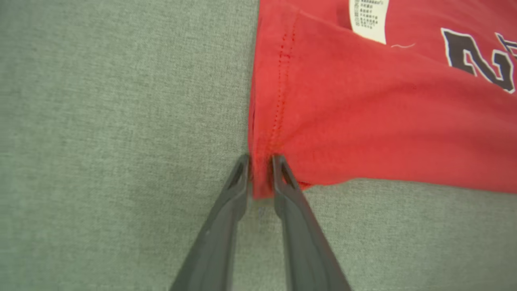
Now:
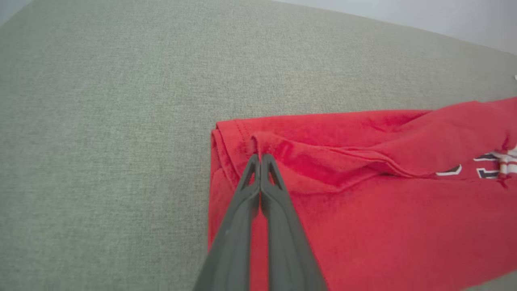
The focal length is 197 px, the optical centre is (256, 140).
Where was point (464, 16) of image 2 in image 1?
out of view
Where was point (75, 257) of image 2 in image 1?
[99, 47]
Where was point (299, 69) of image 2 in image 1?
out of view
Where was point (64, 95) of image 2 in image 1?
out of view
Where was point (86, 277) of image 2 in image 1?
[109, 67]
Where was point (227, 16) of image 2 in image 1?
out of view
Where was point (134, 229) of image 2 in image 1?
[167, 33]
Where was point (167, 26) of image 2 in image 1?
out of view
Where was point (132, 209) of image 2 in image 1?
[166, 15]
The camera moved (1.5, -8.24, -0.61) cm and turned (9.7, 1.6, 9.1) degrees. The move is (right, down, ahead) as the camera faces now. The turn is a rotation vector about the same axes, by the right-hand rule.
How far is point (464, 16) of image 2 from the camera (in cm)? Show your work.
Same point in image 1: out of view, so can't triangulate
Estimated depth ≈ 49.3 cm
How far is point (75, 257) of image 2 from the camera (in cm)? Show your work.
Same point in image 1: (99, 47)
Lens distortion: too large to triangulate
Estimated depth ≈ 10.4 cm
